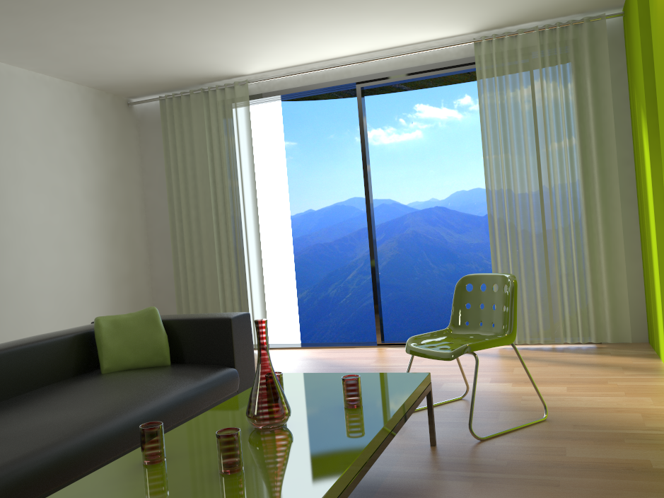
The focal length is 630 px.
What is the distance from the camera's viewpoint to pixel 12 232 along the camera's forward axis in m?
4.97

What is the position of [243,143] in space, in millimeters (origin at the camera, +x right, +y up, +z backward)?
(-846, 1012, -5989)

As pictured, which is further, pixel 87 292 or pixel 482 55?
pixel 87 292

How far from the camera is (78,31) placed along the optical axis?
4.43m

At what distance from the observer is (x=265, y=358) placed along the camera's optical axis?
2305 mm

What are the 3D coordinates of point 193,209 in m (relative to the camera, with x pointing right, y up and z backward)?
(-1.38, 0.40, -6.22)

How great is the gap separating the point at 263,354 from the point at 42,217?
12.2 ft

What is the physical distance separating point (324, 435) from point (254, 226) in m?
3.98

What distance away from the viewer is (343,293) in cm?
1198

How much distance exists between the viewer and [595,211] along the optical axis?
16.3ft

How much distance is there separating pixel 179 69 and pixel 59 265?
6.58ft

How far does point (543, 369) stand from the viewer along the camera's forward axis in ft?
14.3

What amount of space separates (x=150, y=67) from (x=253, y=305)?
235 centimetres

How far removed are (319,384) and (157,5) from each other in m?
2.72

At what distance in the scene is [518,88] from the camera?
514 centimetres

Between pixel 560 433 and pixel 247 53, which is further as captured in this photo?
pixel 247 53

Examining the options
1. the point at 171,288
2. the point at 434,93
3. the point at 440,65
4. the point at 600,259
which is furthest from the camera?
the point at 434,93

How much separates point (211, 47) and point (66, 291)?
2.45m

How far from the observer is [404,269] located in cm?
1188

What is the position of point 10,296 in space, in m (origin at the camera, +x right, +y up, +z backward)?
(-2.51, -0.37, -4.91)

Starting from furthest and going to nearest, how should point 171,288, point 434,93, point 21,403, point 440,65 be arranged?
point 434,93
point 171,288
point 440,65
point 21,403

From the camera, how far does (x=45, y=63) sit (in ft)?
16.7

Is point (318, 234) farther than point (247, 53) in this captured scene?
Yes
